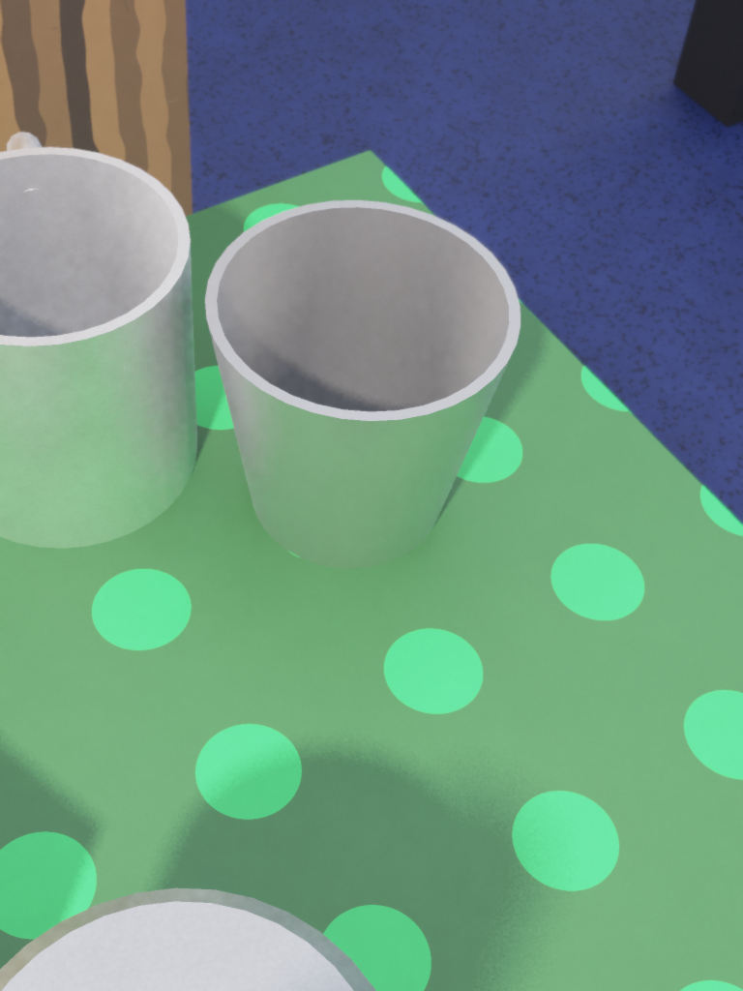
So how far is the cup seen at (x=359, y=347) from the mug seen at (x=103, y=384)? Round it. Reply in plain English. The cup seen at (x=359, y=347) and the mug seen at (x=103, y=384) are 9 cm apart.
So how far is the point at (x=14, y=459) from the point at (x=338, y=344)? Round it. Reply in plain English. The point at (x=14, y=459) and the point at (x=338, y=344) are 10 cm apart.
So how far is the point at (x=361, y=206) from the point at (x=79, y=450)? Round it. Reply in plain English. The point at (x=361, y=206) and the point at (x=79, y=450) are 10 cm apart.
